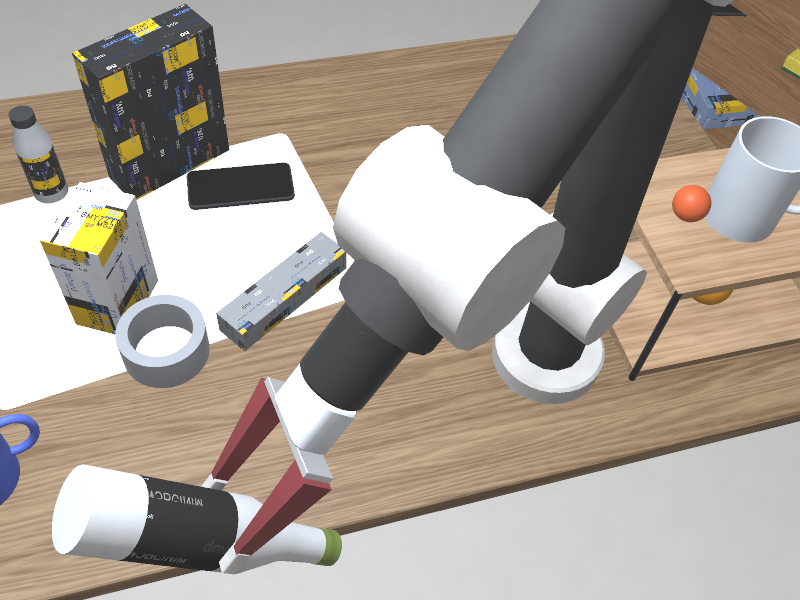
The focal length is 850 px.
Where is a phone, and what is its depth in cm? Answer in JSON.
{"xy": [240, 186], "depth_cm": 120.5}
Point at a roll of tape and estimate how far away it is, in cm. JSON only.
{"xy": [156, 318], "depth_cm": 104.9}
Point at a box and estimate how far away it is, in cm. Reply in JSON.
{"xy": [100, 255], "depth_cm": 92.8}
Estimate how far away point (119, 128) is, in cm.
108.2
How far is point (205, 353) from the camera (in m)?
1.028
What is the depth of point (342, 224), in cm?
55.3
